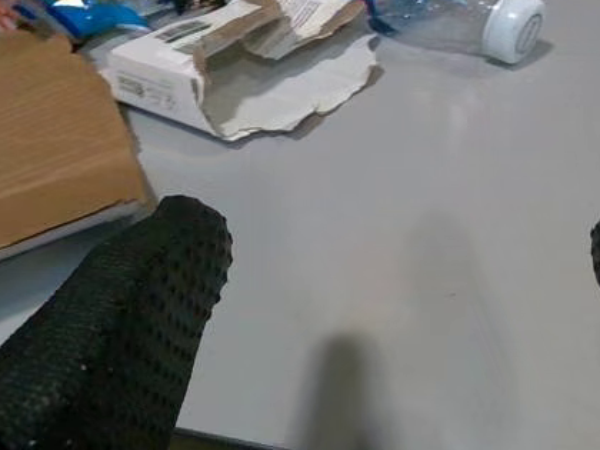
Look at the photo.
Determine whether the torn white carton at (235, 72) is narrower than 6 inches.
Yes
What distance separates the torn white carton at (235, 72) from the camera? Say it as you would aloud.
Ten inches
